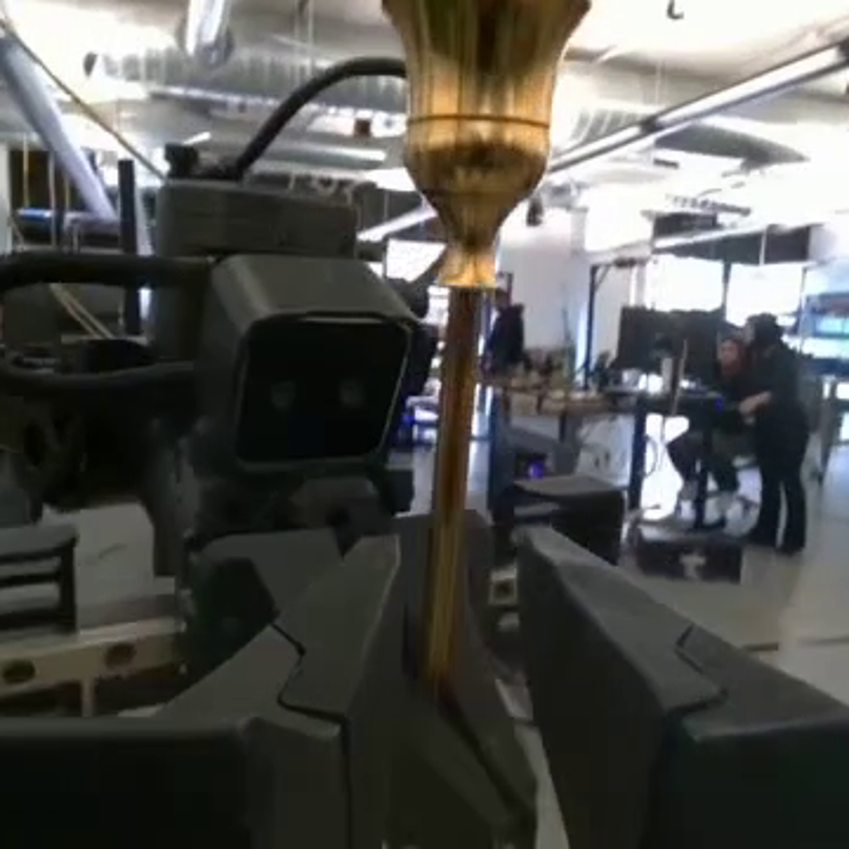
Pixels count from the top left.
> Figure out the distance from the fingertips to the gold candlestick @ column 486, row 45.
73 mm.
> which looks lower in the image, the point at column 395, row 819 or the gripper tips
The point at column 395, row 819.
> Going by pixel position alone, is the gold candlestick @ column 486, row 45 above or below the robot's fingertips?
Above.
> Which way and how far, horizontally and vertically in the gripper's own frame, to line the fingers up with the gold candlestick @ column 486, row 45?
Right: 3 mm / up: 69 mm.
